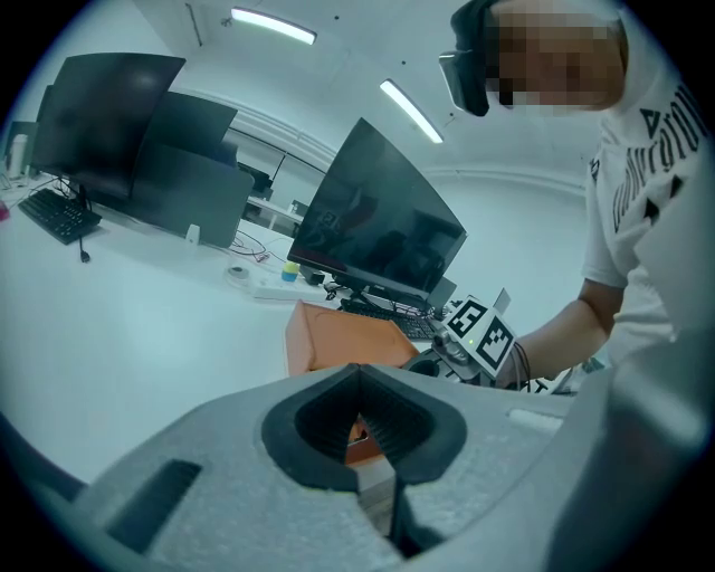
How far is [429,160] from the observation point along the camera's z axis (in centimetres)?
304.6

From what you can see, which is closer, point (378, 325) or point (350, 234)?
point (378, 325)

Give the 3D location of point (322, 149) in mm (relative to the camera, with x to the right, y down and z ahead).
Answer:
(-632, -2358, 2453)

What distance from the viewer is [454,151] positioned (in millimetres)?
2475

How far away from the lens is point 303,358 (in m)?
0.214

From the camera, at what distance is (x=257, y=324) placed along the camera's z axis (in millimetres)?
304

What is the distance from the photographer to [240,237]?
0.644m

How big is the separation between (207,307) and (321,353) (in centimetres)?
25.1

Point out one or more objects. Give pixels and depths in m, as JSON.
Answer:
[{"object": "container", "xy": [334, 342], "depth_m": 0.263}]

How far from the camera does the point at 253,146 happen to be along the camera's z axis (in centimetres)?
233.5

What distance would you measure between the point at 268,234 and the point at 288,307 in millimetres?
713

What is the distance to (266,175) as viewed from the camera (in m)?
2.420

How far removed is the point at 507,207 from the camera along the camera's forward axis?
1.982m

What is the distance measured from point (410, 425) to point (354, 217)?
41.7 centimetres

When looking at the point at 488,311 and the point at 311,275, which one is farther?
the point at 311,275

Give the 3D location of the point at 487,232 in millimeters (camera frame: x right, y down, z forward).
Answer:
(2024, -801, 2211)

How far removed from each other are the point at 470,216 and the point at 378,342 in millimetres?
3131

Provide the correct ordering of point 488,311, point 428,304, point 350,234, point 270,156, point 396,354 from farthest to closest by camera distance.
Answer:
point 270,156, point 428,304, point 350,234, point 396,354, point 488,311
